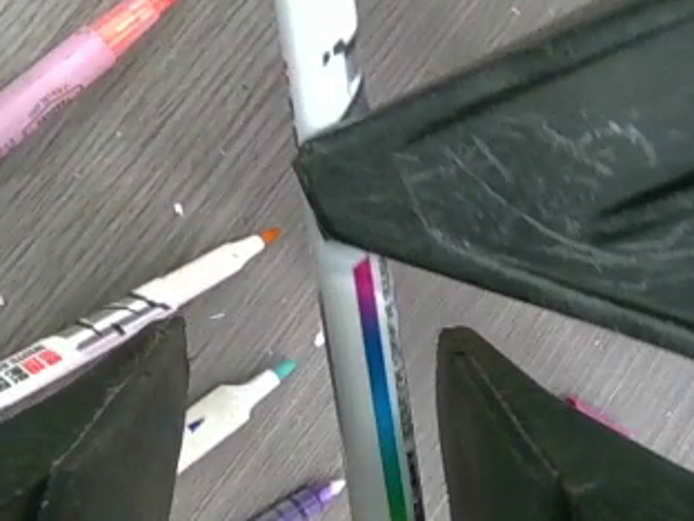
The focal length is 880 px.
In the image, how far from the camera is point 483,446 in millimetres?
99

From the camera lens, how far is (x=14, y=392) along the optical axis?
0.202 meters

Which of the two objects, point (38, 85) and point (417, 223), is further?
point (38, 85)

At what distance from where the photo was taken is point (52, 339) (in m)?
0.209

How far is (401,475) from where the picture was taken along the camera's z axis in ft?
0.404

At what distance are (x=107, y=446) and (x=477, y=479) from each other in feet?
0.142

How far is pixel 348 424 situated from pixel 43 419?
4.2 centimetres

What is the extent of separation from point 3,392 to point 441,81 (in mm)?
142

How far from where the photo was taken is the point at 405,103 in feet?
0.345

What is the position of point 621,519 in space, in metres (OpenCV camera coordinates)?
(0.020, 0.019, 0.066)

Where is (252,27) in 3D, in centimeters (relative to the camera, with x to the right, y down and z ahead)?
(-2.5, -6.0, 22.5)

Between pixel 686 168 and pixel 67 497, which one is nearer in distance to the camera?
pixel 67 497

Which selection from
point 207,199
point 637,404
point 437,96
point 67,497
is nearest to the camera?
point 67,497

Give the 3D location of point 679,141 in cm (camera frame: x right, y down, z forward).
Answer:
(4.0, -1.4, 10.5)

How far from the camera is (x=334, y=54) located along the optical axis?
10.6 cm

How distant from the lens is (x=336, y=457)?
0.918 ft

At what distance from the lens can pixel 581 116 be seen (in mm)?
104

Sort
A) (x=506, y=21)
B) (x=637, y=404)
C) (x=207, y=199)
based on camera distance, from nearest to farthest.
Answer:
(x=207, y=199)
(x=506, y=21)
(x=637, y=404)

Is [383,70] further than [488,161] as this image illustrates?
Yes

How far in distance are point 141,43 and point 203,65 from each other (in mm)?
18

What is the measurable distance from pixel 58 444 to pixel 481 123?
60 mm

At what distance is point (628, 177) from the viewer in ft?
0.347

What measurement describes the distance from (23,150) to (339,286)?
116 millimetres
